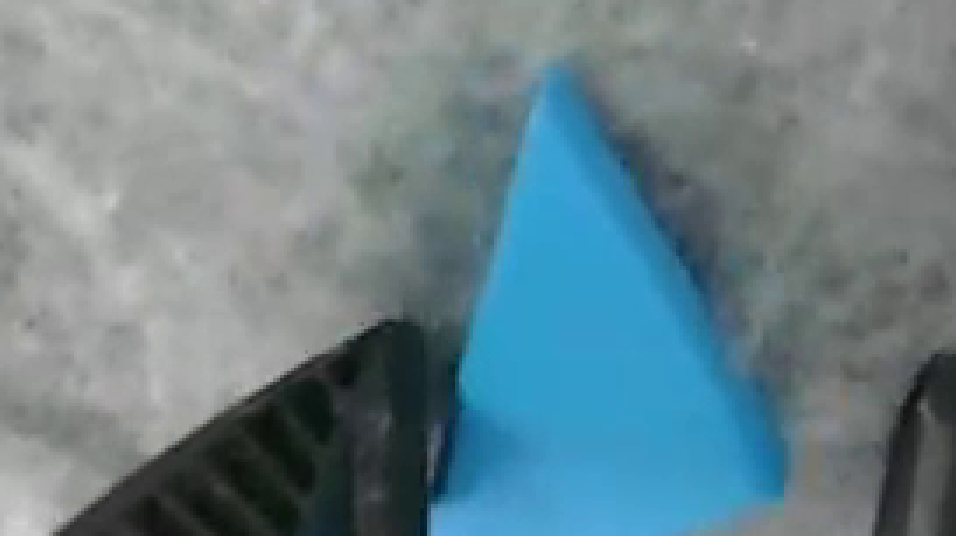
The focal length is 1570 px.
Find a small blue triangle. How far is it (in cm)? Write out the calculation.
Location: (593, 380)
Opposite edges: (465, 347), (782, 435)
Apparent size = sqrt((782 - 465)^2 + (435 - 347)^2) = 329 px
Actual size: about 2.5 cm
Depth = focal length * actual size / apparent size = 1570 * 2.5 / 329 = 11.9 cm
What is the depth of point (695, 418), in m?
0.113
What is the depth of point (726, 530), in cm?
12.5
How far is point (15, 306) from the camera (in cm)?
11.7
